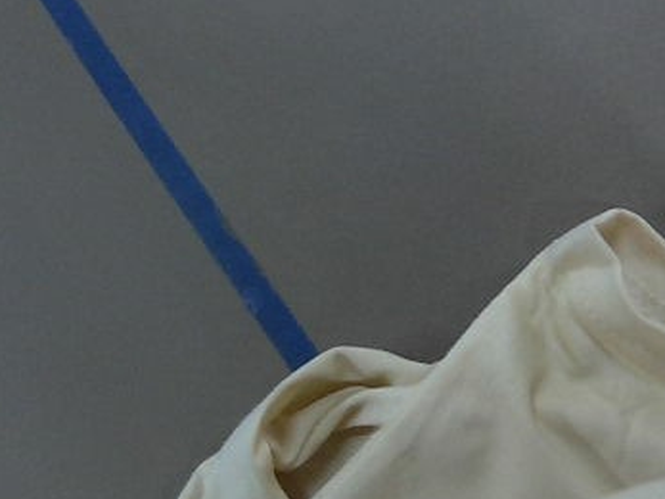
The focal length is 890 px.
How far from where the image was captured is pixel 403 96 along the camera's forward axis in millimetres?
252

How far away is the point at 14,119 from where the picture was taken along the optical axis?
294 millimetres

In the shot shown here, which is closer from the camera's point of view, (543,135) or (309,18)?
(543,135)

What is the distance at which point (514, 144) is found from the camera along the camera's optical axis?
242mm

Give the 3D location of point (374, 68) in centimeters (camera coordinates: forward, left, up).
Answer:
(25.5, -1.2, 5.3)

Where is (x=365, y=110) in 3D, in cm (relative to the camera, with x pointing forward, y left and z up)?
(25.6, -0.9, 4.0)

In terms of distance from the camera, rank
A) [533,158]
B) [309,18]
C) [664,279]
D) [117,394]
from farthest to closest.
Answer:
1. [117,394]
2. [309,18]
3. [533,158]
4. [664,279]

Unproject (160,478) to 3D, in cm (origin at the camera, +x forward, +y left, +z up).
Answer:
(28.0, 5.2, -6.9)

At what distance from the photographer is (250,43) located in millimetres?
267

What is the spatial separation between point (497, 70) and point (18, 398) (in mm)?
181

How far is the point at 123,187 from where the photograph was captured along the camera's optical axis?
28.1cm

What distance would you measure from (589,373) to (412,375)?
0.048 meters

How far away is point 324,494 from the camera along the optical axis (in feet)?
0.802

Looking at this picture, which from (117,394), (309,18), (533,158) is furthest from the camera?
(117,394)

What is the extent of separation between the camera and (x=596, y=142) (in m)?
0.235

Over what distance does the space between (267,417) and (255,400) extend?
2.5 centimetres

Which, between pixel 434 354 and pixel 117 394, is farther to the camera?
pixel 117 394

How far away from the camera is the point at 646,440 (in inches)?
8.80

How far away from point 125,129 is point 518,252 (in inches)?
5.00

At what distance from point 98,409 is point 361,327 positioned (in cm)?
8.8

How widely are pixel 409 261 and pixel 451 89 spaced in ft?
0.166

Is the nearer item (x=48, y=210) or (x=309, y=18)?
(x=309, y=18)

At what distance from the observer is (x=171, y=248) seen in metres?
0.276
